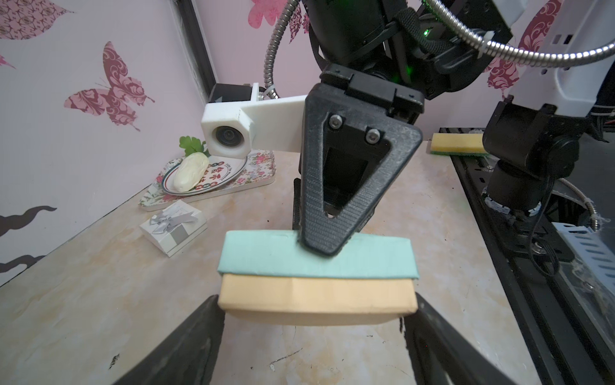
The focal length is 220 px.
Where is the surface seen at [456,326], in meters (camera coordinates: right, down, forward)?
(0.155, 0.142, 0.227)

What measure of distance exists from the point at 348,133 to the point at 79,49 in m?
0.605

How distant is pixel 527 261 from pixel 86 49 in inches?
32.11

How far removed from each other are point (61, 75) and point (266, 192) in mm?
429

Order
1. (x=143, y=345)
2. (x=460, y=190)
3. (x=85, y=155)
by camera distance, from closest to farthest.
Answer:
(x=143, y=345), (x=460, y=190), (x=85, y=155)

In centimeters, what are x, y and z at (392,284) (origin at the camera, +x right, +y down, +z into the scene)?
(3.1, 3.6, 8.2)

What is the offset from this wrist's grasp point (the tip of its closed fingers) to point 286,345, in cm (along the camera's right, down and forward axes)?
(-2.5, 11.1, 13.4)

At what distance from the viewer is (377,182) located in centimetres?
9.8

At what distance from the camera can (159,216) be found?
36.7 centimetres

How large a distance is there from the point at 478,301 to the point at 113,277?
1.629 ft

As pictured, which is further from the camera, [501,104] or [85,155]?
[85,155]

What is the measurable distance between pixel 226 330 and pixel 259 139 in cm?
21.6

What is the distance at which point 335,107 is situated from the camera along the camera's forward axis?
0.370 ft

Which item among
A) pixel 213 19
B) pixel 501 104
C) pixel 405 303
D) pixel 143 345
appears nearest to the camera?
pixel 405 303

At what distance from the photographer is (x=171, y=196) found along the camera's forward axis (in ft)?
1.539

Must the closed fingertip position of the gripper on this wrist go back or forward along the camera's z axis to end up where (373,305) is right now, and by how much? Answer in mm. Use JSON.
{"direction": "back", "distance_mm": 18}

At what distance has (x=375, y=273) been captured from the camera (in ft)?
0.270

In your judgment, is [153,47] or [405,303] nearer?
[405,303]

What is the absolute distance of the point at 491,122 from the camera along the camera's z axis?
310 mm

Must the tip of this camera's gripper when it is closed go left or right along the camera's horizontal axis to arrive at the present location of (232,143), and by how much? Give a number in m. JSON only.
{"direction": "left", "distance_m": 0.058}

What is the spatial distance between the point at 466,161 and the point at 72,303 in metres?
0.719

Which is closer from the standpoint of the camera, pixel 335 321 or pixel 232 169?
pixel 335 321

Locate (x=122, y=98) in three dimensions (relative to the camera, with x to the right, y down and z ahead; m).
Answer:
(-0.432, -0.183, 0.494)

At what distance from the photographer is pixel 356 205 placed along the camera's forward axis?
0.092m

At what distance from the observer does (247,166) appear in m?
0.565

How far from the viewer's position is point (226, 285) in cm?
8.0

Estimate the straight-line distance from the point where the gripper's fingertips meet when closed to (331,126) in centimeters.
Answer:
8.1
